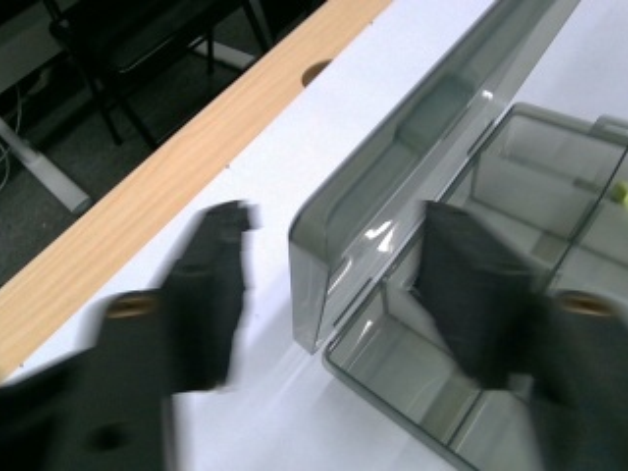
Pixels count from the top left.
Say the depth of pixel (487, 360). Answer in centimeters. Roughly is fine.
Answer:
8
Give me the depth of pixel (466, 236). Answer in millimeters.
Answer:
86
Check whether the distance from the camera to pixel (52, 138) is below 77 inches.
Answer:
yes
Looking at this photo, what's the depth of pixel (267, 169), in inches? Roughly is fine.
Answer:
13
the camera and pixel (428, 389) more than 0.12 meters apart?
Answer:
yes
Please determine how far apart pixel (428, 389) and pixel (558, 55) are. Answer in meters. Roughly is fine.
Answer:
0.28
